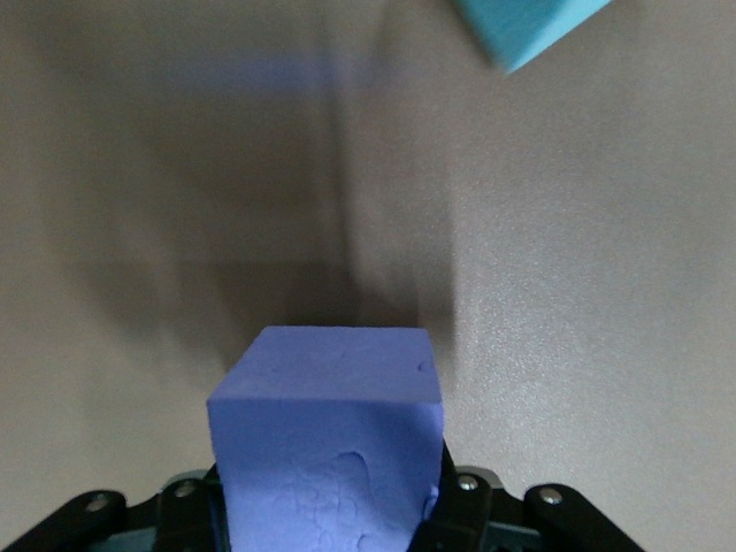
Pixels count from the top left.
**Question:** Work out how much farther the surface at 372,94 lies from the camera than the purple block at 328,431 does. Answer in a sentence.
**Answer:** My estimate is 1.9 inches.

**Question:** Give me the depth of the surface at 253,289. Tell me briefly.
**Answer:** Close to 6.7 inches.

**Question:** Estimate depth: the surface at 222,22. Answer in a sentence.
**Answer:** Its depth is about 6.0 inches.

